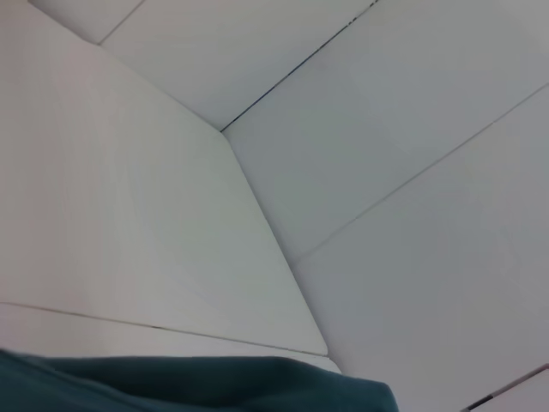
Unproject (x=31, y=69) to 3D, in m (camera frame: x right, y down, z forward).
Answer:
(-0.314, -0.184, 0.699)

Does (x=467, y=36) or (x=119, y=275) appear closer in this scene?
(x=119, y=275)

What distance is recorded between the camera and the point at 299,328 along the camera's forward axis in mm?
906

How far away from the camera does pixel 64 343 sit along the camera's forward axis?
17.76 inches

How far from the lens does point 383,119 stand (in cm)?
104.5

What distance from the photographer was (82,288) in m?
0.513

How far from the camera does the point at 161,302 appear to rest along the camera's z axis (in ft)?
2.000

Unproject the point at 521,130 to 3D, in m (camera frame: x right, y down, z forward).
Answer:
(0.430, -0.135, 0.897)

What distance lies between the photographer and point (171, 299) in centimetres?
63.1

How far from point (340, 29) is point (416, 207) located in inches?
17.59

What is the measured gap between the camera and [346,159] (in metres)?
1.065

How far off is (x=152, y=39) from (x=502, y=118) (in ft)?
2.125

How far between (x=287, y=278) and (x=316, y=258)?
7.2 cm

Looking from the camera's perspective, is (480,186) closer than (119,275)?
No

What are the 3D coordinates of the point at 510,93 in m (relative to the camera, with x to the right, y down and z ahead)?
(0.424, -0.202, 0.924)

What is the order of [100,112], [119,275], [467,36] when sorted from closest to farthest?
[119,275] < [100,112] < [467,36]

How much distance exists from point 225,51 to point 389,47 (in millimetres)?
338

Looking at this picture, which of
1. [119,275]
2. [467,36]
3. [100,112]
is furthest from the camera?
[467,36]

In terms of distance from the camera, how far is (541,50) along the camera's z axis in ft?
3.009

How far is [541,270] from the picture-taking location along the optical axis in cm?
82.1

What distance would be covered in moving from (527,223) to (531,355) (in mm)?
207

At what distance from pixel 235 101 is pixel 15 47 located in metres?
0.556

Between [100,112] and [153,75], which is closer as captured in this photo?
[100,112]
